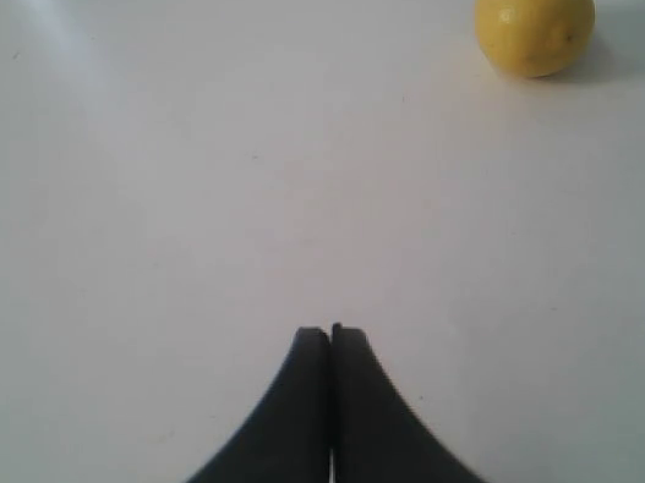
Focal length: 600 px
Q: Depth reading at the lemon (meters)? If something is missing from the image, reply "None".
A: 0.283 m.
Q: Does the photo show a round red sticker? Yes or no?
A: No.
